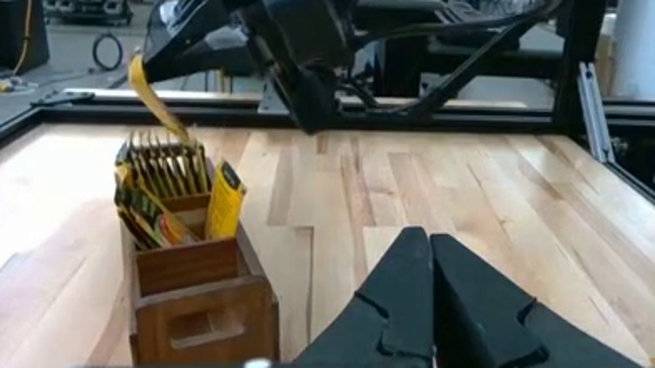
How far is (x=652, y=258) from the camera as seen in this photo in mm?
519

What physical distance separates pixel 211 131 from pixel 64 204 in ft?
0.904

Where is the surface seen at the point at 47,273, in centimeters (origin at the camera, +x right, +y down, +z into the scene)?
(-23.4, 7.5, 48.5)

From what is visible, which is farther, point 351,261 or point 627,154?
point 627,154

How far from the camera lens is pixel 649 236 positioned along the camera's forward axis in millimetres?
559

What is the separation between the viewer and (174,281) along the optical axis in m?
0.385

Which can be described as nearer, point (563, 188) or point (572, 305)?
point (572, 305)

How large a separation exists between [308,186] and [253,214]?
9.3 cm

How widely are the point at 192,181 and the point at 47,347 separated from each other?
7.10 inches

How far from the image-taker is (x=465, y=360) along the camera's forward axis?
0.245 ft

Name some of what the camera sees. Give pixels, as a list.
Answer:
- tray (194,293)

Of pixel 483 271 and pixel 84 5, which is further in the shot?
pixel 84 5

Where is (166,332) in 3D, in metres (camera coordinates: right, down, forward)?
(-0.091, 0.084, 0.324)

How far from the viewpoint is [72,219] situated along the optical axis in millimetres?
564

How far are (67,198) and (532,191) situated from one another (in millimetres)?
534

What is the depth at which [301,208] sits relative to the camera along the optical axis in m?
0.612

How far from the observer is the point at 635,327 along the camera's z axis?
1.377 feet

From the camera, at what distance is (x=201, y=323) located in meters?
0.337
